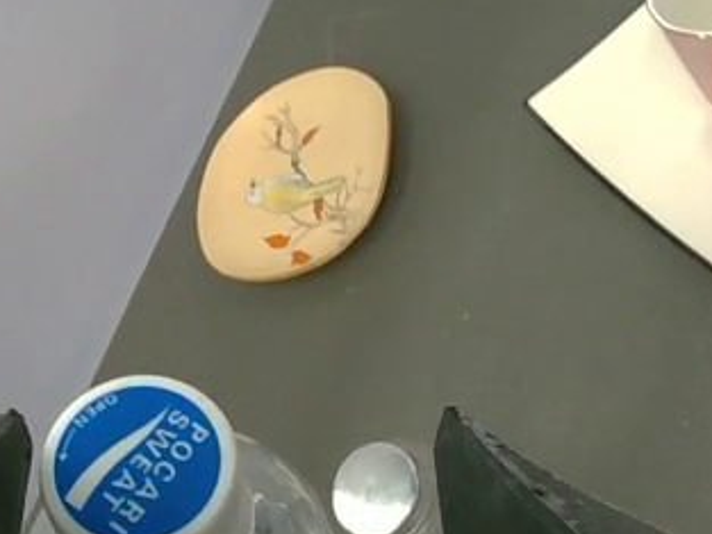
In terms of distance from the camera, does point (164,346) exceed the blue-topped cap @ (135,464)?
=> yes
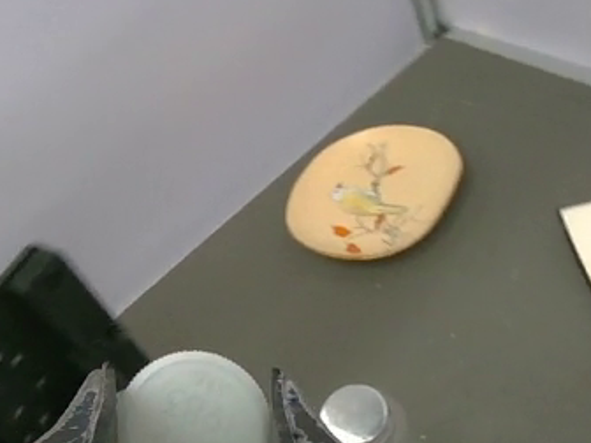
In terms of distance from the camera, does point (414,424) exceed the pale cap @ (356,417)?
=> yes
